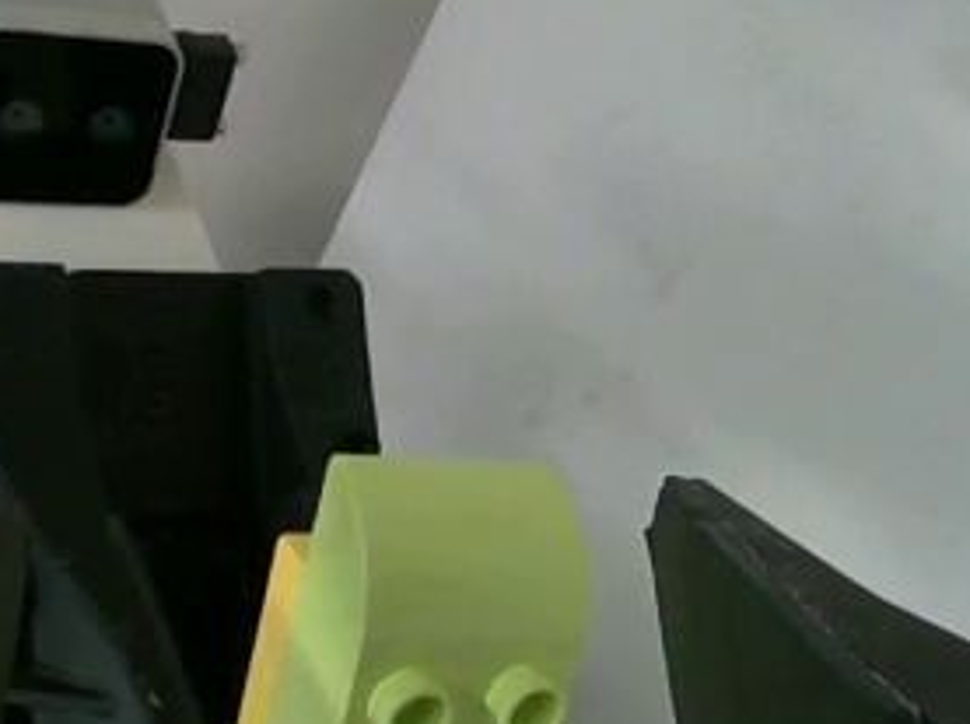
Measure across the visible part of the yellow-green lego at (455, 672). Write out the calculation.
Physical span ≈ 3.5 cm
Opposite edges: (293, 634), (569, 699)
Span in pixels = √((569 − 293)² + (699 − 634)²) = 284 px
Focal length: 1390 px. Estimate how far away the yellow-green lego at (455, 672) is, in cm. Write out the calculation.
Depth = focal length × physical span ÷ span in pixels = 1390 × 3.5 ÷ 284 = 17.1 cm
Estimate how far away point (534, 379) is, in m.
0.552
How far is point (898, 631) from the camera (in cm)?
9.9
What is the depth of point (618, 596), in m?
0.470
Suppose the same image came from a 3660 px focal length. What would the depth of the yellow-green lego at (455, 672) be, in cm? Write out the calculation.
Depth = focal length × physical span ÷ span in pixels = 3660 × 3.5 ÷ 284 = 45.1 cm
